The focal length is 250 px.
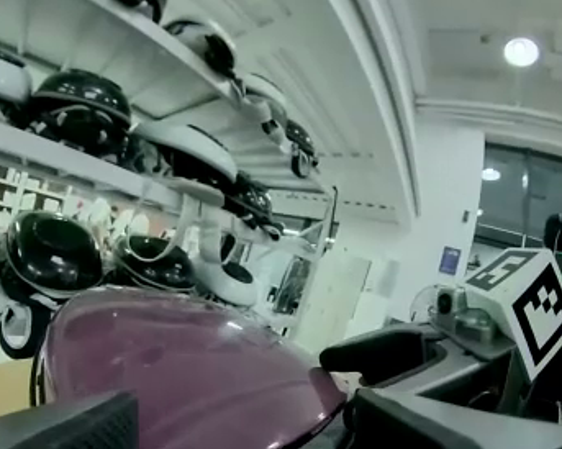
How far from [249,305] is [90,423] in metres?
1.106

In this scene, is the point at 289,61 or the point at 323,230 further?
the point at 289,61

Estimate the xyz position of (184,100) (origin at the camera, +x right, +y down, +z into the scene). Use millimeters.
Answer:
(-373, -513, 931)

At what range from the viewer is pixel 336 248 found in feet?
15.749

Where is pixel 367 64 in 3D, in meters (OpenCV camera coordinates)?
(0.574, -1.047, 1.512)

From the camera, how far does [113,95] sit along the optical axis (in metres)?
0.557

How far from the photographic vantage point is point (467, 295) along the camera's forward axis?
174 mm

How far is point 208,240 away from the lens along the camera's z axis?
785mm

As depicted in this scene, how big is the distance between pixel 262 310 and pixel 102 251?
85.7 cm

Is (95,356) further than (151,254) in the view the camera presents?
No

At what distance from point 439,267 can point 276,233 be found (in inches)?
156.53

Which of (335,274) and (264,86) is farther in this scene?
(335,274)

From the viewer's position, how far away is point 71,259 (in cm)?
54.4

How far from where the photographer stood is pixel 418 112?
4.728m

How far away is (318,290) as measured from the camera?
4.444 meters

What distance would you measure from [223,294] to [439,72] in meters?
5.966

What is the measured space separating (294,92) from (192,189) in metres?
1.975

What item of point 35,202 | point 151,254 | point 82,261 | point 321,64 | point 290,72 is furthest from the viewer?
point 35,202

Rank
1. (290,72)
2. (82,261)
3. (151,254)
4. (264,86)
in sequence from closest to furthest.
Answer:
(82,261)
(151,254)
(264,86)
(290,72)

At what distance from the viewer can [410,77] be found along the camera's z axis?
13.314 ft

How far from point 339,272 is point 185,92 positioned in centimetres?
401.8

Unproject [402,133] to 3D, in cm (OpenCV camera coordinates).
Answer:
(120.2, -92.4, 238.9)

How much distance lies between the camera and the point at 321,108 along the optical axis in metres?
2.418
